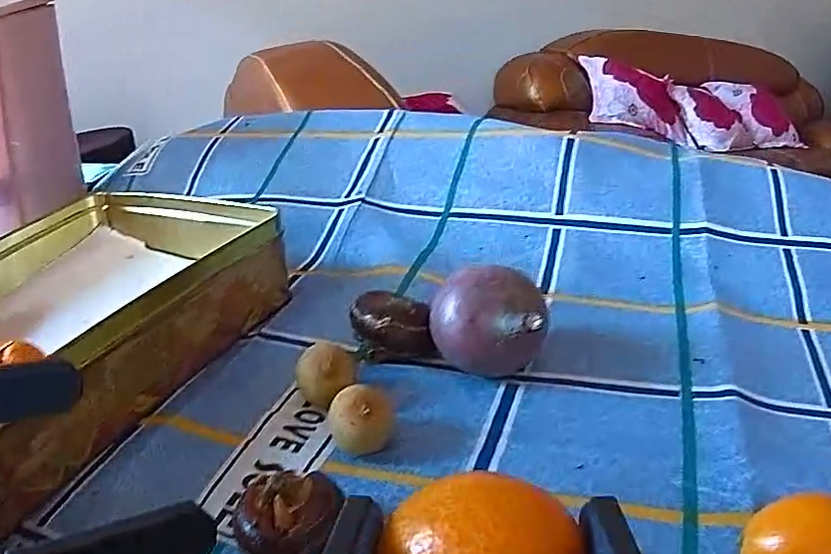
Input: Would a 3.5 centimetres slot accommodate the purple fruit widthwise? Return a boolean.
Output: False
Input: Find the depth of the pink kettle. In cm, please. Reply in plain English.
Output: The pink kettle sits about 37.2 centimetres away.
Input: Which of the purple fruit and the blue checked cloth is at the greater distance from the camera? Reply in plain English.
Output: I'd go with the blue checked cloth.
